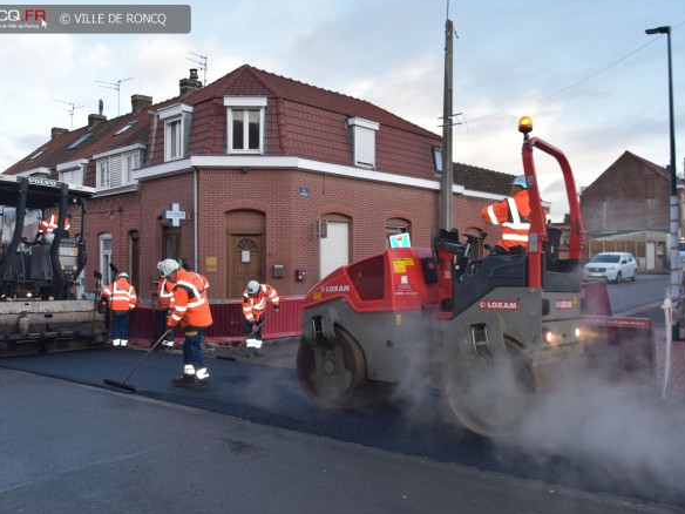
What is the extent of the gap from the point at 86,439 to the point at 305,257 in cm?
1060

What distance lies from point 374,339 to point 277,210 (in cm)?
985

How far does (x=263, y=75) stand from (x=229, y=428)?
13.5m

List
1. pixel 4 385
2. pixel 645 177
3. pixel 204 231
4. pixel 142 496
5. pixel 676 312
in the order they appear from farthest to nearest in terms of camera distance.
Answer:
pixel 645 177 > pixel 204 231 > pixel 676 312 > pixel 4 385 > pixel 142 496

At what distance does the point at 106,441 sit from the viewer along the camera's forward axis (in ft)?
18.6

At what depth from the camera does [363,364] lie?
6401 millimetres

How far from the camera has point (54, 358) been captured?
428 inches

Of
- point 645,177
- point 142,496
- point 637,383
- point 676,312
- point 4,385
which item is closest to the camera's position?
point 142,496

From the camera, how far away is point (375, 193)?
1802 centimetres

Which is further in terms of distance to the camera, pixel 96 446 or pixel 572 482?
pixel 96 446

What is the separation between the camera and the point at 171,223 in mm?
15774

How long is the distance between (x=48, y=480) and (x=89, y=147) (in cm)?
2219

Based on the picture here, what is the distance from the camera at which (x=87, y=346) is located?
12244 mm

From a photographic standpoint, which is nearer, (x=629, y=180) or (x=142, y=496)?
(x=142, y=496)

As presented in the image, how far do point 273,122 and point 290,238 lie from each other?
306 cm

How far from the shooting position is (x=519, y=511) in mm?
4026

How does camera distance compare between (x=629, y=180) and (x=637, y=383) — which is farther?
(x=629, y=180)

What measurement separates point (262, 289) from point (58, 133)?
25.7 meters

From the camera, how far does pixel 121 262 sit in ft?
65.4

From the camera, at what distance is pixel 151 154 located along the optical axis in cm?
1773

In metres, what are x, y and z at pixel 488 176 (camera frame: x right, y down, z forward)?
(5.79, -3.19, 24.05)

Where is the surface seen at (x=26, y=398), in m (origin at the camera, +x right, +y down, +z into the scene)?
(-3.95, 1.77, 7.54)

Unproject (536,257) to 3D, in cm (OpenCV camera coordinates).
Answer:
(167, 0, 523)
